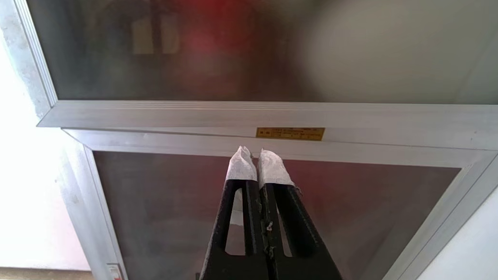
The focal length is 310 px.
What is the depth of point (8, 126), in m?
0.630
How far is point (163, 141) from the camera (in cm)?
40.3
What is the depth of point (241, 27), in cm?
32.1
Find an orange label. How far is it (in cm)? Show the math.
Location: (290, 133)
Endpoints: (255, 133), (323, 134)
Span in pixels = √((323 - 255)² + (134 - 133)²) = 68 px
True span ≈ 8.7 cm
Distance from the camera = focal length × true span / span in pixels = 310 × 8.7 / 68 = 39.7 cm
